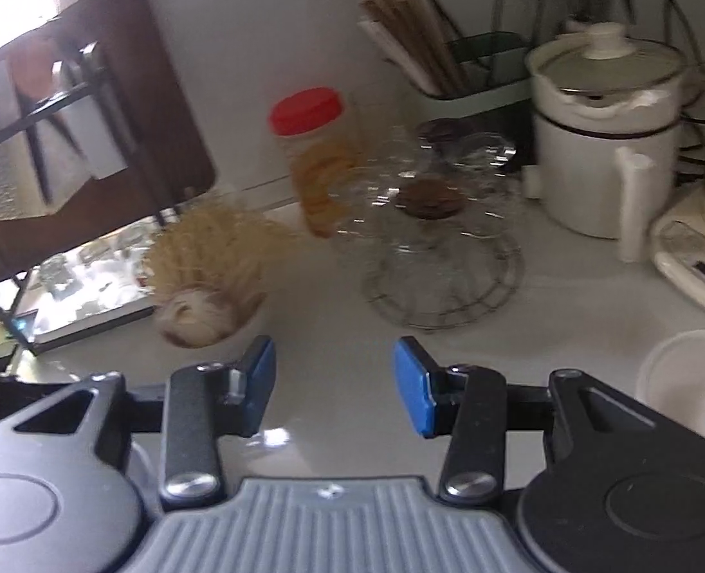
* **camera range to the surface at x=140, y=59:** 475 mm.
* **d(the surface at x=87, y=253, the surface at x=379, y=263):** 406 mm.
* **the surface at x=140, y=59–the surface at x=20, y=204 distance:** 226 mm.
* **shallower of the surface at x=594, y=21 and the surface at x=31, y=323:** The surface at x=594, y=21.
